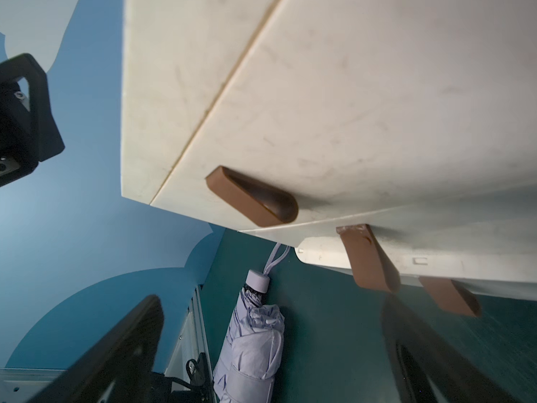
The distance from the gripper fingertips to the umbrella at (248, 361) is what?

27.7 cm

